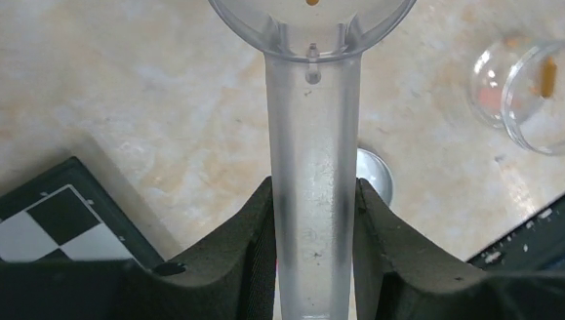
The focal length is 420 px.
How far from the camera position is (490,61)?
12.74 inches

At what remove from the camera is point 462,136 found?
34.7 cm

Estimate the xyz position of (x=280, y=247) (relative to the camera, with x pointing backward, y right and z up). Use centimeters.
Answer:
(-13.2, 0.0, -2.7)

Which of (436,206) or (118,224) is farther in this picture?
(436,206)

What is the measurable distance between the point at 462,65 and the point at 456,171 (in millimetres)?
94

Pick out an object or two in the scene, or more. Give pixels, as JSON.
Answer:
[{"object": "small clear round cup", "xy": [544, 94]}, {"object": "clear plastic scoop", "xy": [315, 96]}]

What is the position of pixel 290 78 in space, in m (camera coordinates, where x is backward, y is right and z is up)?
(-0.105, 0.002, 0.021)

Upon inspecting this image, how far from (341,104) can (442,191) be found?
0.29 metres

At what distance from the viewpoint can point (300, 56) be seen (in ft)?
0.33

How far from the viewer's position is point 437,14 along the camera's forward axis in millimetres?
305

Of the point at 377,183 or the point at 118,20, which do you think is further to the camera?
the point at 377,183

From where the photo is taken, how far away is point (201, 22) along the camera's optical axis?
289mm

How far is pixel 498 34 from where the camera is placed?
0.32 metres

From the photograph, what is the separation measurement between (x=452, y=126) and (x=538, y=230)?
15.5 cm

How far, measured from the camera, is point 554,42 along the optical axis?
1.061 feet

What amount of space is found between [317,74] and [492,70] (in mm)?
280

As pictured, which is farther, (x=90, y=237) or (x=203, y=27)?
(x=90, y=237)

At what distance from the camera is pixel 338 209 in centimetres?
12.3
